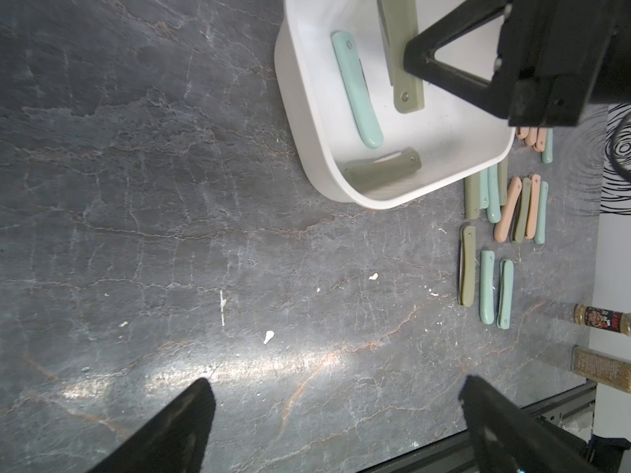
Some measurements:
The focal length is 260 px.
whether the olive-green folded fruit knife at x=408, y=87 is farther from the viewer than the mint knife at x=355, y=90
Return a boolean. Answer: false
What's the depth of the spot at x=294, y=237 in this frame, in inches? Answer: Maybe 9.1 inches.
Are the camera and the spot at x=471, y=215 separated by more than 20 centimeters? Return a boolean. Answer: true
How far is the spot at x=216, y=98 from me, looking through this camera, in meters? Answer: Depth: 0.202 meters.
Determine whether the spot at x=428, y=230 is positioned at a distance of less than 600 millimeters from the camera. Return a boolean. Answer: true
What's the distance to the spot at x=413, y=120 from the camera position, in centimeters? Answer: About 28.7 centimeters from the camera.
